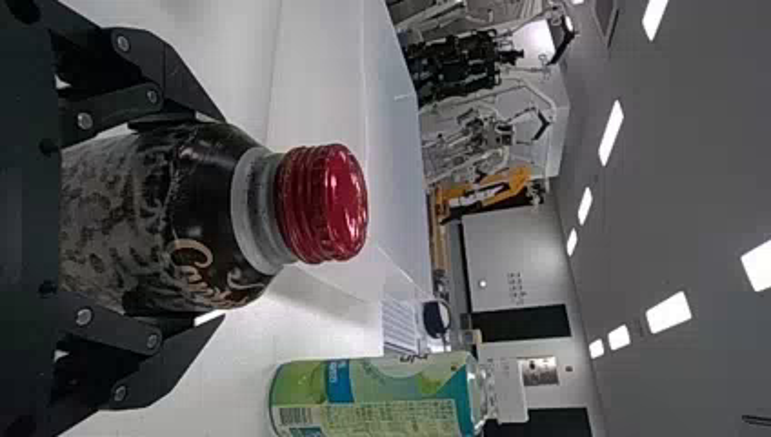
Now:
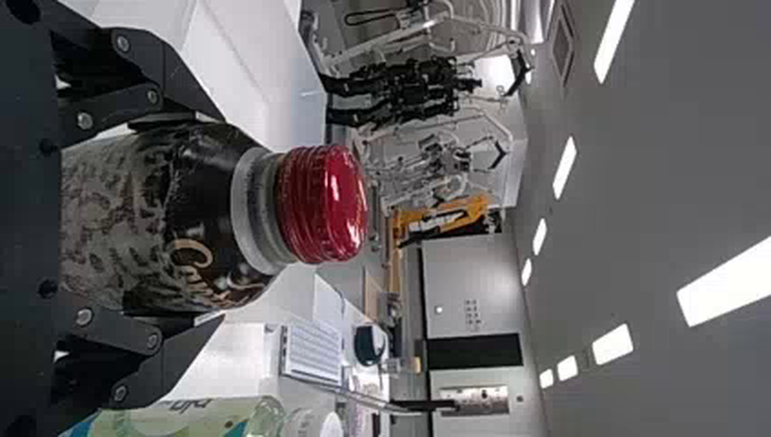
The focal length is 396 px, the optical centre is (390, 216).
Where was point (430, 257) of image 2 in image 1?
[471, 232]
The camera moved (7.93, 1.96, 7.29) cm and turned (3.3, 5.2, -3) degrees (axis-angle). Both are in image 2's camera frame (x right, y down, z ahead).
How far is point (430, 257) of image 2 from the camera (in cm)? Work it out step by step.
In image 1: (471, 232)
Lens distortion: small
Without the rotation = (471, 232) rotated by (-3.3, -5.2, 3) degrees = (433, 258)
Parallax in x = 433 - 430 = 3 px, too small to triangulate
Depth by eye ≈ 766.3 cm
